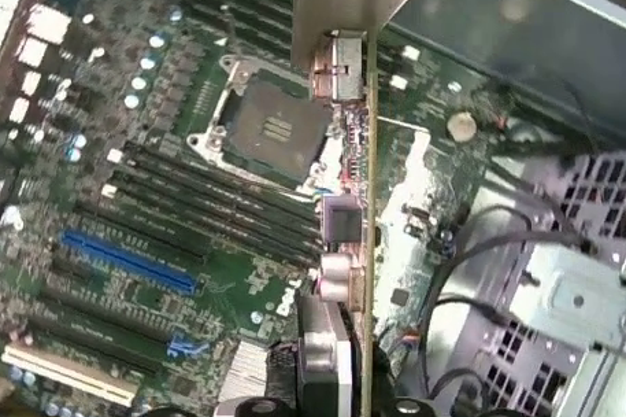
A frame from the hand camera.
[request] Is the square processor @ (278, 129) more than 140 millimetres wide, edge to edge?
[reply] Nope.
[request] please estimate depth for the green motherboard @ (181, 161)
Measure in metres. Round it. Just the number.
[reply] 0.35
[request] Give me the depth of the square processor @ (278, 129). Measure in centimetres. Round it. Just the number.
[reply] 35
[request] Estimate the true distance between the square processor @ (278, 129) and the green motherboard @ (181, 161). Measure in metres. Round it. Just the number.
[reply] 0.07
